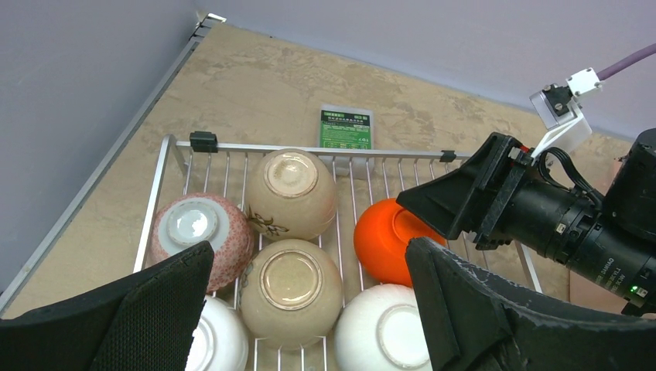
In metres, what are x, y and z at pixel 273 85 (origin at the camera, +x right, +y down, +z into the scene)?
(-0.103, -0.179, 0.573)

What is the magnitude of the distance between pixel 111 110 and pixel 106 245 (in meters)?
0.213

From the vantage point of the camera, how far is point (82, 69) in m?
0.432

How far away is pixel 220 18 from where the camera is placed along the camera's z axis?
650 mm

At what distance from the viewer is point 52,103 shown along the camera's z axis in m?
0.404

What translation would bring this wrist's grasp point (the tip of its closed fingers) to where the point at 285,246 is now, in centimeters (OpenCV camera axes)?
(-3.9, 3.2, 18.3)

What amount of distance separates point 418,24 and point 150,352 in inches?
24.33

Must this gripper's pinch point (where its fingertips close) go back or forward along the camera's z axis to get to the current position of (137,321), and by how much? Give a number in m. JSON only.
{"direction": "back", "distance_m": 0.062}

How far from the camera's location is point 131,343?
84 millimetres

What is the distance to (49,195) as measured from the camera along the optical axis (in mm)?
424

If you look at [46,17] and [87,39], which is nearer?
[46,17]

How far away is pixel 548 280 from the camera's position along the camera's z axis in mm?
464

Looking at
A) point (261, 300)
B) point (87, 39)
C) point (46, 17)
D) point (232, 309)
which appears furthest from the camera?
point (87, 39)

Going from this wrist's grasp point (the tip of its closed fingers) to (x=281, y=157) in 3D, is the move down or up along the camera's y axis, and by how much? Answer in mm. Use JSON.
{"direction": "up", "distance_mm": 61}

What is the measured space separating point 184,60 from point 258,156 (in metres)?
0.267

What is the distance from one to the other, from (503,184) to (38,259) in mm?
518

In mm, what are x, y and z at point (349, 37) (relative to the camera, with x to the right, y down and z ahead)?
(30, -286, 624)

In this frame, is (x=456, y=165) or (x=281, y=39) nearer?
(x=456, y=165)

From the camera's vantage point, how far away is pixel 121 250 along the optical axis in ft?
1.326

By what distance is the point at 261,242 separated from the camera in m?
0.389

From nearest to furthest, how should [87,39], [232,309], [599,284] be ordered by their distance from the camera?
[599,284], [232,309], [87,39]

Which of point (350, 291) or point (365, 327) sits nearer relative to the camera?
point (365, 327)

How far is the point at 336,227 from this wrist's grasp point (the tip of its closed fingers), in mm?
307

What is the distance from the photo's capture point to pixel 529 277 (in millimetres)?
356

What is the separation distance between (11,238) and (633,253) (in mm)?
609

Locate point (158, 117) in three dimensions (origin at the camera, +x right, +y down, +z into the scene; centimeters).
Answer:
(-26.9, -10.9, 50.7)

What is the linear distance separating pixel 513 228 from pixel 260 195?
9.64 inches
